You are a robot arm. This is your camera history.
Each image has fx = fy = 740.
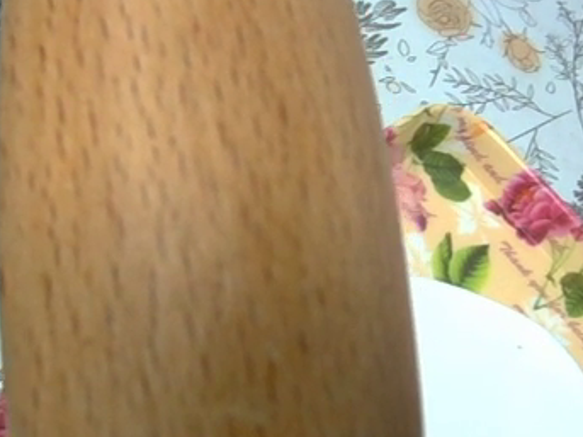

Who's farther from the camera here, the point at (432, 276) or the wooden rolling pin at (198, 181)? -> The point at (432, 276)
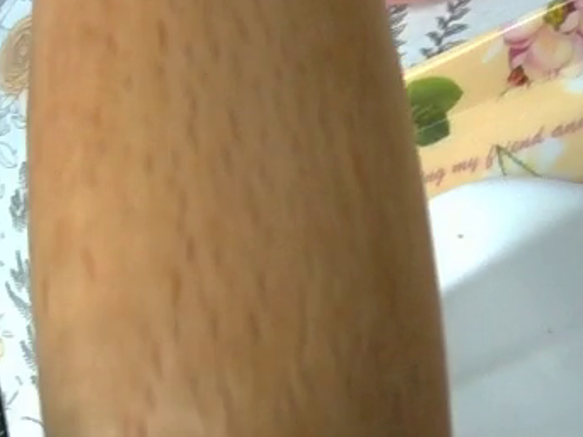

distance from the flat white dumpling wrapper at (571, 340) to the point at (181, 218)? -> 13.4 centimetres
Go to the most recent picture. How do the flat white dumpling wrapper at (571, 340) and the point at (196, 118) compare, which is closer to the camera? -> The point at (196, 118)
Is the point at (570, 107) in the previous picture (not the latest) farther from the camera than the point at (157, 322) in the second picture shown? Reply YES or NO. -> YES
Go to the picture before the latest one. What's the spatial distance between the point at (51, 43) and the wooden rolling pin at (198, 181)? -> 2.2 centimetres
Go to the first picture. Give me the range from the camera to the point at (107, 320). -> 6.3 centimetres
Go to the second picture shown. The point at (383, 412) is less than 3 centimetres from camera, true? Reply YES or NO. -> NO
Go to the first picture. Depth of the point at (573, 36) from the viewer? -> 36.2 centimetres
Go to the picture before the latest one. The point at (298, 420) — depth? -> 6.3 centimetres
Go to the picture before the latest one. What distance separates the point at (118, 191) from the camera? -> 6.6 centimetres
